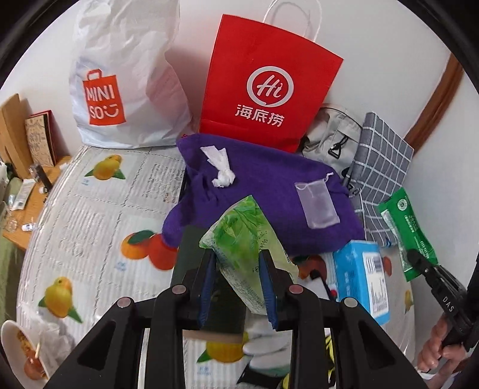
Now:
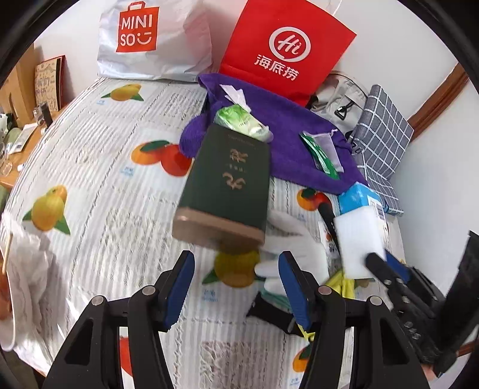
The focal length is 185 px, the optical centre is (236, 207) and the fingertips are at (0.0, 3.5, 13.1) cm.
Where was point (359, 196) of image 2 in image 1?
[353, 256]
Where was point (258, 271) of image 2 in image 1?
[246, 349]
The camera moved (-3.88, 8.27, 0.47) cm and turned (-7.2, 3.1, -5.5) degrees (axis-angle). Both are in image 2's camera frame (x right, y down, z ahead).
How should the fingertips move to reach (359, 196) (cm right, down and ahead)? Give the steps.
In image 1: (353, 256)
Lens distortion: too large to triangulate
Estimated depth ~ 26.1 cm
Right of the camera ~ 20.7 cm
Down from the camera ~ -2.0 cm
From the fingertips = (right, down, depth) - fingertips = (20.7, -2.0, 26.1) - (0.0, 3.5, 13.1) = (20.7, -5.5, 13.0) cm
Is that point where the fingertips would close? no
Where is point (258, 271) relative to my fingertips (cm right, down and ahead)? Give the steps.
In image 1: (246, 349)
Lens distortion: too large to triangulate
Estimated depth ~ 19.5 cm
Right of the camera ~ 2.4 cm
Down from the camera ~ 7.1 cm
From the fingertips = (right, down, depth) - fingertips = (2.4, 7.1, 19.5) - (0.0, 3.5, 13.1) = (2.4, 3.6, 6.4) cm
Is that point where the fingertips would close? no
